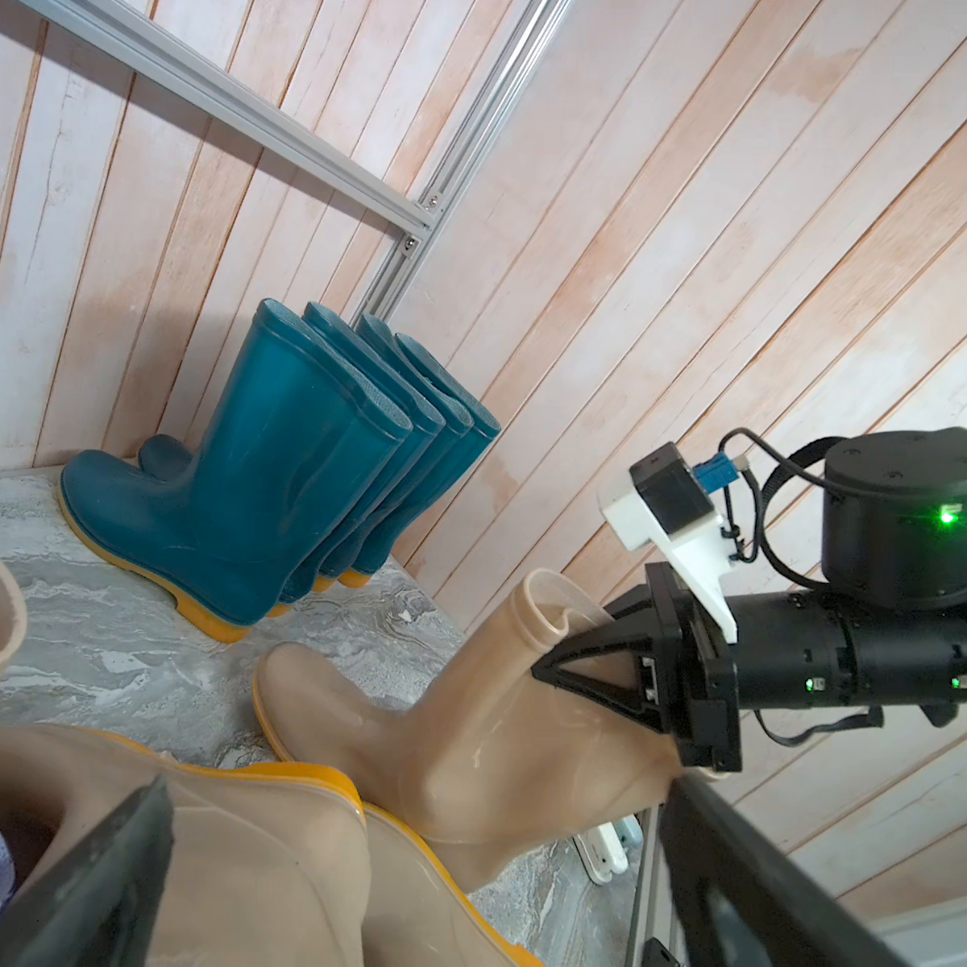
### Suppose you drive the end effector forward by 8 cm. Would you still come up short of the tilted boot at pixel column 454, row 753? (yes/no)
yes

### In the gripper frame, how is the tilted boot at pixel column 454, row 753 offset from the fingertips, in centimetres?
2.4 cm to the right, 21.0 cm down and 18.0 cm forward

